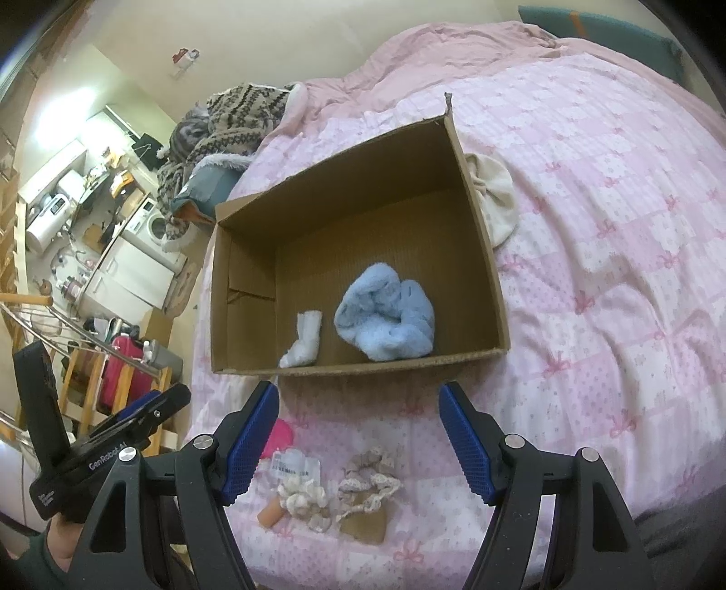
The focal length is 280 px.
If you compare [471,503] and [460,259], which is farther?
[460,259]

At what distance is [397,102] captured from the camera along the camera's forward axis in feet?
2.321

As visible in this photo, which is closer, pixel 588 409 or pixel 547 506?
pixel 547 506

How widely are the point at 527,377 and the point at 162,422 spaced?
0.924 feet

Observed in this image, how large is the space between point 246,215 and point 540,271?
1.082 feet

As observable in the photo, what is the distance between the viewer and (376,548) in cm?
16.6

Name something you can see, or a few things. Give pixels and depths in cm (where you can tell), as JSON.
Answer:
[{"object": "light blue fluffy cloth", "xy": [386, 320], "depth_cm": 24.7}, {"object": "pink soft toy", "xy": [280, 436], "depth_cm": 27.1}, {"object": "open cardboard box", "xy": [481, 236], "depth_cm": 15.8}, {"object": "tag", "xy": [306, 469], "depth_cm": 24.5}, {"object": "small white sock", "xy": [304, 341], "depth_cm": 31.6}, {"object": "beige lace scrunchie", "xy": [368, 477]}]

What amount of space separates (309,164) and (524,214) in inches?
20.97

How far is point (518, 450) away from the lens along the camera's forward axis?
0.222 feet

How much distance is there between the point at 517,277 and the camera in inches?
9.82

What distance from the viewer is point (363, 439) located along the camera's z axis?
0.807 ft

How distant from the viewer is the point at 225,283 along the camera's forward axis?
30.4cm

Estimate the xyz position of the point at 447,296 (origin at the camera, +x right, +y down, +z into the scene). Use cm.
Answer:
(8.3, -1.7, 25.8)

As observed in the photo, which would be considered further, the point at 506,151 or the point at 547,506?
the point at 506,151

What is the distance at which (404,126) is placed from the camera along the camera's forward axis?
18.7cm

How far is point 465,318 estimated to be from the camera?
0.801 feet

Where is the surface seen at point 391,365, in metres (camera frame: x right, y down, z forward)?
(0.020, 0.033, 0.182)

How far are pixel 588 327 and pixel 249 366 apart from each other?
363mm
